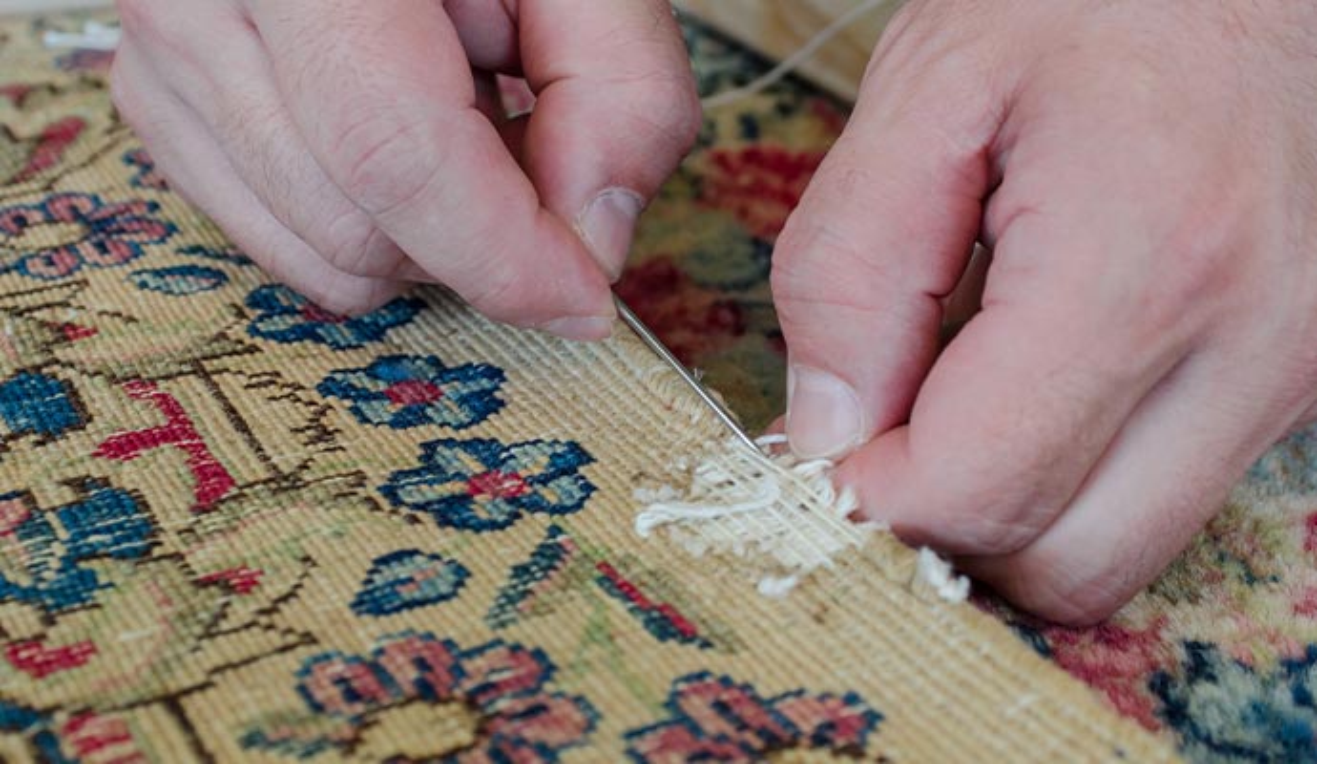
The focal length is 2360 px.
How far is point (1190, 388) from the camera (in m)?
0.313
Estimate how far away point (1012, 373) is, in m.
0.302
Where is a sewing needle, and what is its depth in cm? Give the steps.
Pixel: (682, 373)
Edge pixels: (613, 295), (762, 455)
Size in pixels = √((762 - 613)² + (455 - 295)²) = 219 px
True size ≈ 3.4 cm
Depth = focal length · true size / size in pixels = 2360 · 3.4 / 219 = 36.6 cm
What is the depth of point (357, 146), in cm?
33.6
